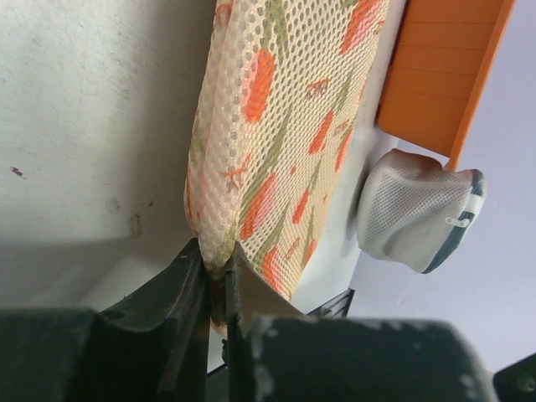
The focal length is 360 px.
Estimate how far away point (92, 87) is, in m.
0.11
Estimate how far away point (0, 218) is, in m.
0.10
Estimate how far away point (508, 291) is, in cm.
66.8
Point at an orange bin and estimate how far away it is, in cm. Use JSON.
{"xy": [451, 28], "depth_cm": 39.5}
